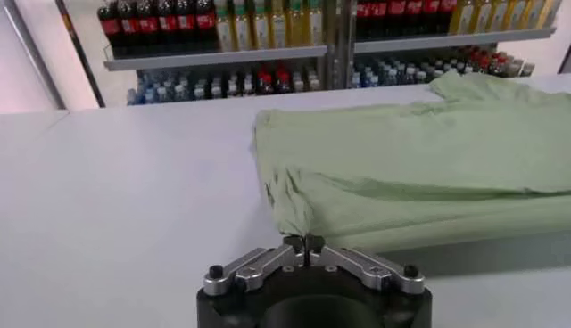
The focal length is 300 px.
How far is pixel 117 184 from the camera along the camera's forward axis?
1.189 ft

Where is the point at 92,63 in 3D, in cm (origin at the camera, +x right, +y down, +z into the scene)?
(-105.8, -57.5, 159.6)

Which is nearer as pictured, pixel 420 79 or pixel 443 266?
pixel 443 266

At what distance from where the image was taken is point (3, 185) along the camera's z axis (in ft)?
1.21

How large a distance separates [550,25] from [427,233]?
1558 mm

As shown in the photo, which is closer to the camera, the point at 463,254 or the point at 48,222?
the point at 463,254

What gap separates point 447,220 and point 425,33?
1.23 meters

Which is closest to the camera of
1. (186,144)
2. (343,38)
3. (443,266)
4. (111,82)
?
(443,266)

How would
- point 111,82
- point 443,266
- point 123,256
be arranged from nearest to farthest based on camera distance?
point 443,266, point 123,256, point 111,82

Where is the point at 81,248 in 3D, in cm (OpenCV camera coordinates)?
(-19.7, 7.7, 28.2)

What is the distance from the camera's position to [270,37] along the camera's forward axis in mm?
1178

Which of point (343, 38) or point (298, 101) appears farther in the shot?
point (343, 38)

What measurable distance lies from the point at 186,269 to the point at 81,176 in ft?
0.75

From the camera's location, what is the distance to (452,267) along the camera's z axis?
0.810 feet

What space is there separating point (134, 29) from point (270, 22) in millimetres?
518

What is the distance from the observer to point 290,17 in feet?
3.74

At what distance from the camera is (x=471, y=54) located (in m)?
1.39

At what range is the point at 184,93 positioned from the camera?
4.114ft

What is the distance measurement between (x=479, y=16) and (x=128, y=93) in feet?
4.93

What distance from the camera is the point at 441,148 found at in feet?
1.27

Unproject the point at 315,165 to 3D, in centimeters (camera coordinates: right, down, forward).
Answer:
(3.7, -0.4, 36.7)

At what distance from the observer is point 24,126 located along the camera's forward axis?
19.75 inches

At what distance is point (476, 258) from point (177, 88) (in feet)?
4.07
